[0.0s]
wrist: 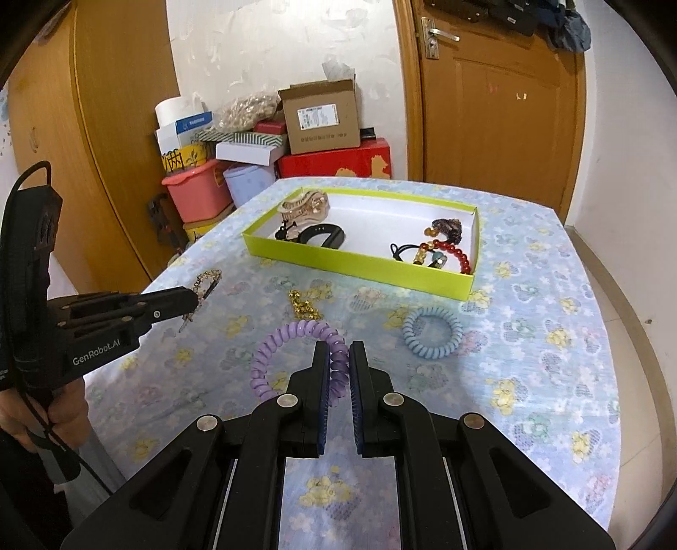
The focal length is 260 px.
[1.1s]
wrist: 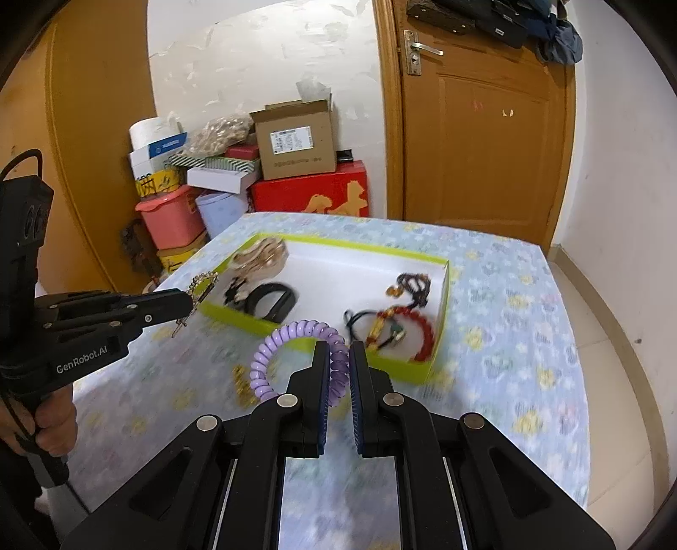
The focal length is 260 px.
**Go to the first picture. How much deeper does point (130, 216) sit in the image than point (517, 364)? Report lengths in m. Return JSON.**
{"estimate_m": 0.491}

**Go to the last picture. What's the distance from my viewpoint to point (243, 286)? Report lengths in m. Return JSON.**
{"estimate_m": 0.309}

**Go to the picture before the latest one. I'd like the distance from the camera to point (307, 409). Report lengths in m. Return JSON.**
{"estimate_m": 0.073}

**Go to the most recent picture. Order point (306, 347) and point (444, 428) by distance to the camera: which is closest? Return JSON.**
{"estimate": "point (444, 428)"}

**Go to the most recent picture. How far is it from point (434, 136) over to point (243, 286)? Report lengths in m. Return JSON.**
{"estimate_m": 0.864}

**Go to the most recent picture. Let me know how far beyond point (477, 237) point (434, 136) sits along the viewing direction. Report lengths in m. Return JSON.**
{"estimate_m": 0.418}

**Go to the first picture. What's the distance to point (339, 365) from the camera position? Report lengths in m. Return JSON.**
{"estimate_m": 0.117}

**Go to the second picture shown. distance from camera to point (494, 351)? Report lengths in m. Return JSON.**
{"estimate_m": 0.216}

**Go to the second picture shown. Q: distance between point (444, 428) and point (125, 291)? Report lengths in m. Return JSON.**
{"estimate_m": 1.021}

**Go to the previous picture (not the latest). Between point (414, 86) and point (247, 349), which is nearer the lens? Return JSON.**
{"estimate": "point (247, 349)"}

